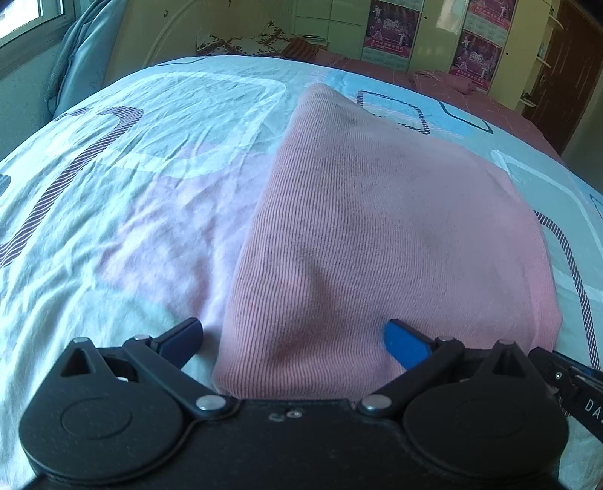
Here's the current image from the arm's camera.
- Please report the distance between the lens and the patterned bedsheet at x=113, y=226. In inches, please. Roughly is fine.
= 7
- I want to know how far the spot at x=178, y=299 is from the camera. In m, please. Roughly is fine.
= 0.15
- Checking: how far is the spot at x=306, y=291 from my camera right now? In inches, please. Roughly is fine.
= 5
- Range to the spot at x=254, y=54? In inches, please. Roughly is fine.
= 34
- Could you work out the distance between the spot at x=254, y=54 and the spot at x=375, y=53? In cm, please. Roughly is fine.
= 151
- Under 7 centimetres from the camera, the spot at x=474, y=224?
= no
